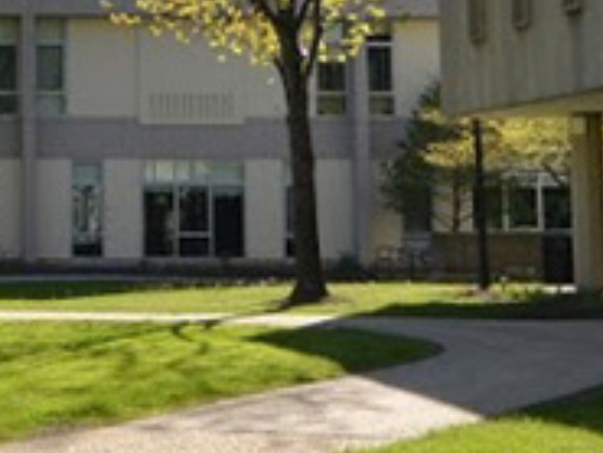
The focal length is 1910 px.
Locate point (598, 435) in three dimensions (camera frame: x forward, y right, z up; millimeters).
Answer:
(10076, 1390, -1029)

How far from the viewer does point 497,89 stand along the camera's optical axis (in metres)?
26.5

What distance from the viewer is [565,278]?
36.8 meters

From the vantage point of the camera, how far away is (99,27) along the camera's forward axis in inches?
1761

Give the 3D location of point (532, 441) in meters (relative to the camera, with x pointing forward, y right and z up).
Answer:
(9.70, 1.04, -1.03)

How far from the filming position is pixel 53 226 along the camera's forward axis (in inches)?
1743

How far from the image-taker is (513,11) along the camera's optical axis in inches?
1013

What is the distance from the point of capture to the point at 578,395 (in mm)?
12531

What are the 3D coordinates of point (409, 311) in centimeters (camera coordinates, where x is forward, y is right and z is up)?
(2339, 113, -99)

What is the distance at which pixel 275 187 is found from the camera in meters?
45.4

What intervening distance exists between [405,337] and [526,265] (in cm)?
2216

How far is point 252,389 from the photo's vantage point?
42.8 feet

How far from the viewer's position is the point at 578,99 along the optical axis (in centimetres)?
2511
